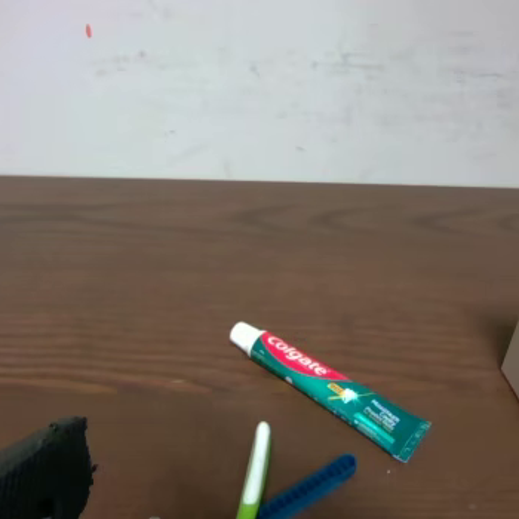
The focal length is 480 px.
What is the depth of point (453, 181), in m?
0.619
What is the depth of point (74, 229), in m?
0.484
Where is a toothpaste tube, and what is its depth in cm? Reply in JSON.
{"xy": [377, 417], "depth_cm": 28.9}
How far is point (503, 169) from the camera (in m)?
0.614
